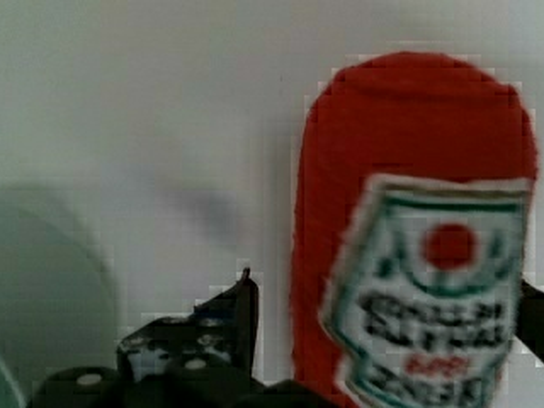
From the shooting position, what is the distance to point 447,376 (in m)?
0.142

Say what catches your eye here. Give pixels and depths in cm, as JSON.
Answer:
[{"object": "ketchup", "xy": [415, 230], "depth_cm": 13.8}]

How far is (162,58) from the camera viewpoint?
18.9 cm

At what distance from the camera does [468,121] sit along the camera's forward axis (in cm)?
13.9

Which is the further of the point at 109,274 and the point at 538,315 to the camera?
the point at 109,274

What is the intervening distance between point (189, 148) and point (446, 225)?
0.098m

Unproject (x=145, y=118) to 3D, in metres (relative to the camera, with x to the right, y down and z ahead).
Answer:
(-0.046, -0.031, 0.192)

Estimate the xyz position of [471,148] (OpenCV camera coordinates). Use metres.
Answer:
(0.052, -0.015, 0.137)

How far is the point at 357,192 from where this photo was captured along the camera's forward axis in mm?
142

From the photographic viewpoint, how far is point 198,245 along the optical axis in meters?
0.199

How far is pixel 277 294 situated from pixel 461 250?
3.29 inches

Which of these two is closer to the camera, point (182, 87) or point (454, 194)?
point (454, 194)

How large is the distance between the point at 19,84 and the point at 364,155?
13.0 cm

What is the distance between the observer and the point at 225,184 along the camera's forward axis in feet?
0.640

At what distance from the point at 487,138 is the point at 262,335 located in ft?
0.373

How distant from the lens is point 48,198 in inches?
7.80

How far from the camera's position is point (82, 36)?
0.189 meters
